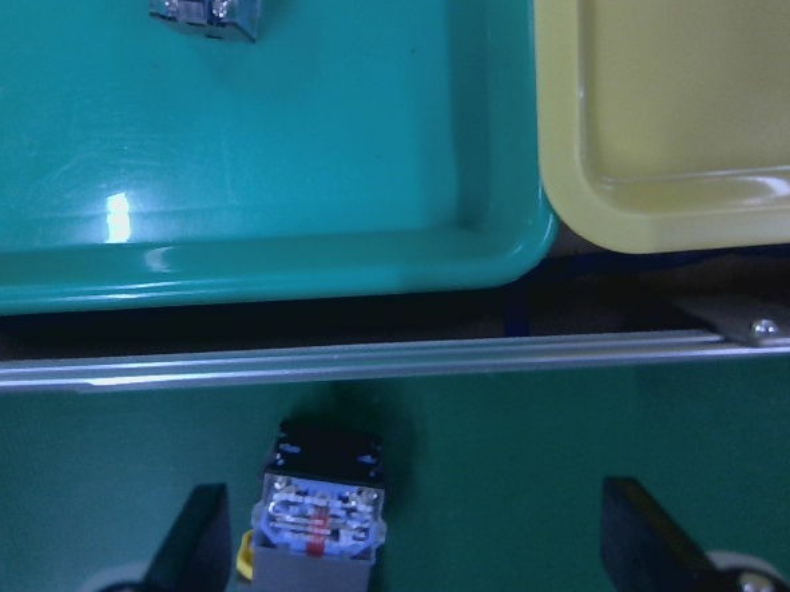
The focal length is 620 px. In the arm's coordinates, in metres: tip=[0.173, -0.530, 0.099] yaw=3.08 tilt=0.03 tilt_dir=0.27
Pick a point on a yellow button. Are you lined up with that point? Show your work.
Yellow button: pixel (245, 557)
Spot straight below the gripper: (406, 446)
Gap right in the image: about -0.050 m
Gap up in the image: about -0.033 m
Image right, in the arm's axes = (cos(yaw), sin(yaw)) = (cos(3.08), sin(3.08)) = (-0.998, 0.062)
Image up, in the arm's axes = (-sin(yaw), cos(yaw)) = (-0.062, -0.998)
Move = gap right * image right + gap up * image up = -0.050 * (-0.998, 0.062) + (-0.033) * (-0.062, -0.998) = (0.052, 0.030) m
Target = tip + move = (0.173, -0.530) + (0.052, 0.030) = (0.225, -0.500) m
Length of the move = sqrt(0.052^2 + 0.030^2) = 0.060 m
Lined up (within 0.02 m)? 0.060 >= 0.02, so no
